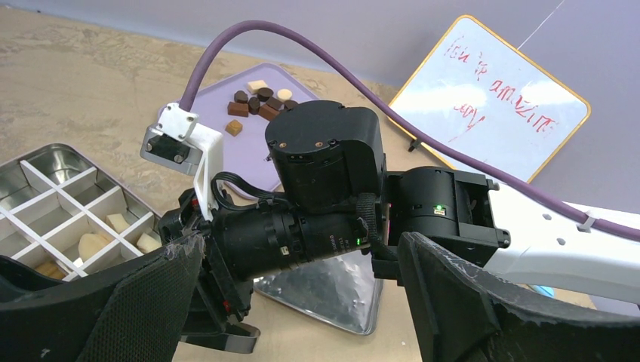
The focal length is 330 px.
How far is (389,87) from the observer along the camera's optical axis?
87.0cm

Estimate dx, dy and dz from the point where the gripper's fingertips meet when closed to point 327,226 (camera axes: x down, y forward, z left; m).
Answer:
(0.005, 0.082, -0.009)

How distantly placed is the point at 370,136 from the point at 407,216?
67 mm

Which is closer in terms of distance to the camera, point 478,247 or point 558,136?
point 478,247

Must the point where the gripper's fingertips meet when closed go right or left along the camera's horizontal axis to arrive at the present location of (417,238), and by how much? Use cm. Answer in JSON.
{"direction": "right", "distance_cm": 4.8}

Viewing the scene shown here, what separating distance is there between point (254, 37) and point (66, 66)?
340mm

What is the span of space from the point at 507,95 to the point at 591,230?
0.578 metres

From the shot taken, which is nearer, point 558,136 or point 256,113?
point 256,113

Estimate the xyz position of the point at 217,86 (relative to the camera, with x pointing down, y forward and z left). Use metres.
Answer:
(-0.180, 0.596, 0.197)

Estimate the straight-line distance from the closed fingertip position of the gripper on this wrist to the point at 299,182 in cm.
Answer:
5.6

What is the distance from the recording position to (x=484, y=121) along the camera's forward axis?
0.709 meters

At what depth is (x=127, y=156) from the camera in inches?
17.76

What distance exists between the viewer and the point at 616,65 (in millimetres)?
699

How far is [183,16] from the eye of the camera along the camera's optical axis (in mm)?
618

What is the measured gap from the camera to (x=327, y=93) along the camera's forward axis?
0.737 meters

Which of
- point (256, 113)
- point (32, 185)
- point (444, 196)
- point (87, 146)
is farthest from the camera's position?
point (256, 113)

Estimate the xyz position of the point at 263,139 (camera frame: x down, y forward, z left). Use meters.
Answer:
(-0.079, 0.571, 0.107)

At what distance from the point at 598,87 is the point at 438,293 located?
0.886m

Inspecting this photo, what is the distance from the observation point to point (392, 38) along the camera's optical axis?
77.5 cm

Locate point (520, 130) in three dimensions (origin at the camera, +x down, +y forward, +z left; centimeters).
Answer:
(-11.6, 69.9, -42.5)

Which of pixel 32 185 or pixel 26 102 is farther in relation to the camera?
pixel 26 102

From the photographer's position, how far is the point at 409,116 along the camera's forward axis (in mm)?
733

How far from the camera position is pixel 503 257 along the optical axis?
0.204m

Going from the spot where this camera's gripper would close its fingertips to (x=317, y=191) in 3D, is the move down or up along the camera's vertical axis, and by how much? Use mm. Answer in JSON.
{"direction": "up", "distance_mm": 21}

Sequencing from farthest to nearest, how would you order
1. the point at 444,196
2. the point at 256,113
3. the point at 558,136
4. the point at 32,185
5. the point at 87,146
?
the point at 558,136 > the point at 256,113 > the point at 87,146 > the point at 32,185 > the point at 444,196

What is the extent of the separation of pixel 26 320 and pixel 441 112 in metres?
0.756

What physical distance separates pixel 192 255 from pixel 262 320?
0.304m
